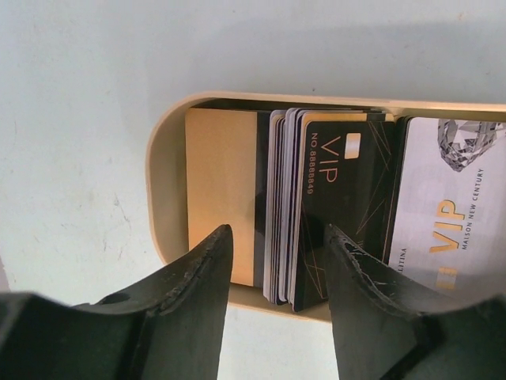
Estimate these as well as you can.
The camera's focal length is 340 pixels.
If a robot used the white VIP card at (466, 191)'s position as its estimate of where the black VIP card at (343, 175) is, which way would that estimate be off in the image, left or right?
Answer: right
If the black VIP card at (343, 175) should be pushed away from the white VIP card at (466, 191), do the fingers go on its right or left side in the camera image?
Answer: right
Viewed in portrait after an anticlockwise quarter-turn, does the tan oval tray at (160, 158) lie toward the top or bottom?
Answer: bottom
